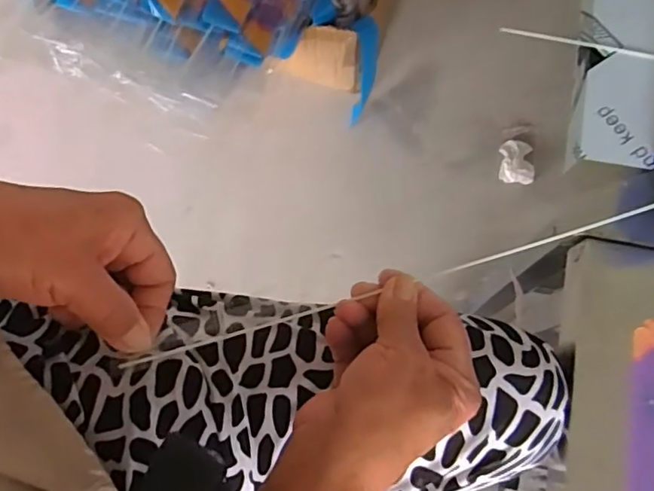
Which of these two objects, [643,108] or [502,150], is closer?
[643,108]

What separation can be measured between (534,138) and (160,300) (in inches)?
30.81

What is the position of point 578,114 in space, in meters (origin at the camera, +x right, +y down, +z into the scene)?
(0.190, -0.099, 0.431)

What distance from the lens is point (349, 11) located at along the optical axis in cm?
79.7

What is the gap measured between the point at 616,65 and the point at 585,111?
44 millimetres

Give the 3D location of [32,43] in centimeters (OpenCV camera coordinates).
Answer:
(-34.6, -23.7, 66.9)

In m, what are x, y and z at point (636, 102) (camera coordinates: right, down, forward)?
(0.227, -0.105, 0.419)

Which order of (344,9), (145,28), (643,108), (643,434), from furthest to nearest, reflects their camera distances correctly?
(344,9) > (145,28) > (643,108) > (643,434)

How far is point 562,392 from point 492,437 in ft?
0.175

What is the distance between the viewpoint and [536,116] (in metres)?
0.926

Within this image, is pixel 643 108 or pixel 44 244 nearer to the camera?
pixel 44 244

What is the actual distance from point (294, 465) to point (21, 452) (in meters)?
0.124

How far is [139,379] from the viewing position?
0.301m

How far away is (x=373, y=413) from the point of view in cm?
24.4

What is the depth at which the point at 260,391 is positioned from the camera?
1.018 feet

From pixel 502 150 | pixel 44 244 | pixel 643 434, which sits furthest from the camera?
pixel 502 150

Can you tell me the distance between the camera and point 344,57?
0.831m

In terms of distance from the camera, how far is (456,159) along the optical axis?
3.007 feet

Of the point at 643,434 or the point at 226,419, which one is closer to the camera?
the point at 226,419

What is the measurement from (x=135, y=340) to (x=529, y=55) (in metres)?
0.857

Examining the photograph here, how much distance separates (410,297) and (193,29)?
1.582ft

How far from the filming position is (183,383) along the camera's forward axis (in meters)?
0.303

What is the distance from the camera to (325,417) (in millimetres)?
255
